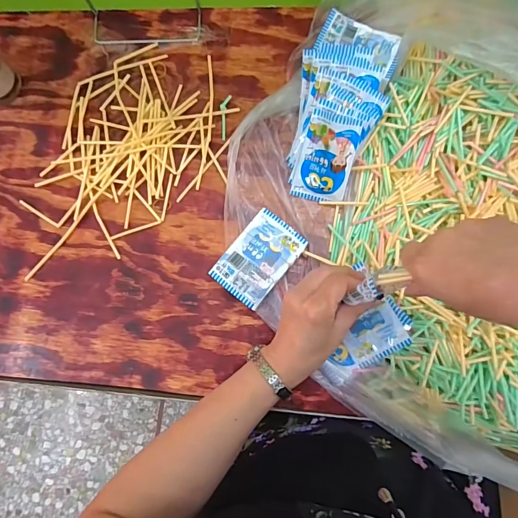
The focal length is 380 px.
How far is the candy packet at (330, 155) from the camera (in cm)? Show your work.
Edges: (339, 113), (312, 200)
Real size ≈ 11.0 cm
Apparent size = √((339 − 312)² + (200 − 113)²) = 91 px
Depth = focal length × real size ÷ apparent size = 380 × 11.0 ÷ 91 = 45.9 cm
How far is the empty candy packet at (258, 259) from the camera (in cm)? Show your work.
Edges: (287, 224), (230, 293)
Real size ≈ 10.6 cm
Apparent size = √((287 − 230)² + (293 − 224)²) = 89 px
Depth = focal length × real size ÷ apparent size = 380 × 10.6 ÷ 89 = 45.3 cm
